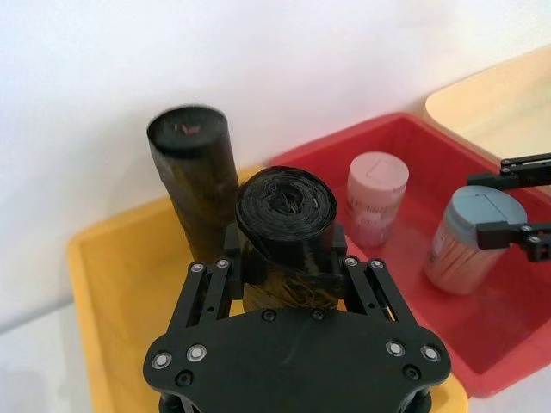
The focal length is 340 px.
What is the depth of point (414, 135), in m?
0.38
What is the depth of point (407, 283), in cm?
31.2
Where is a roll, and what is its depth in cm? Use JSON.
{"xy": [190, 145], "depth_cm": 19.1}
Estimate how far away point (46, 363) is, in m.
0.27
